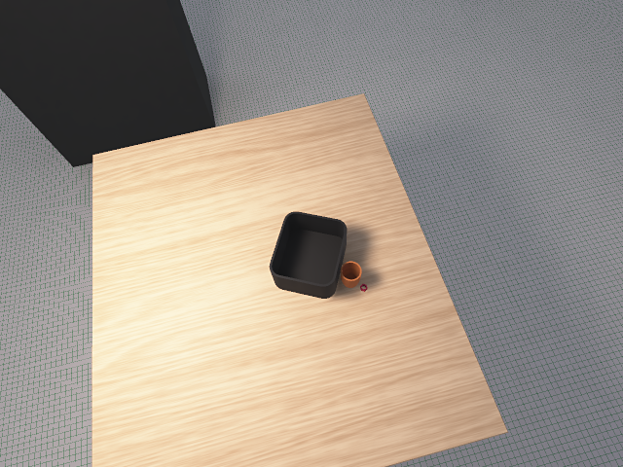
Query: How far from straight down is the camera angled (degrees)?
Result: 28
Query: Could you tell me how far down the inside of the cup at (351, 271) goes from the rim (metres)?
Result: 0.06
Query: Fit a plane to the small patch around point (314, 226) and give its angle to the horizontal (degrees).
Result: 90
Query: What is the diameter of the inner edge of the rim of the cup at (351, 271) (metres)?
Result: 0.04
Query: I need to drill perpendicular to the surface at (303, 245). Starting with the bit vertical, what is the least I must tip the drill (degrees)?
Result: 0
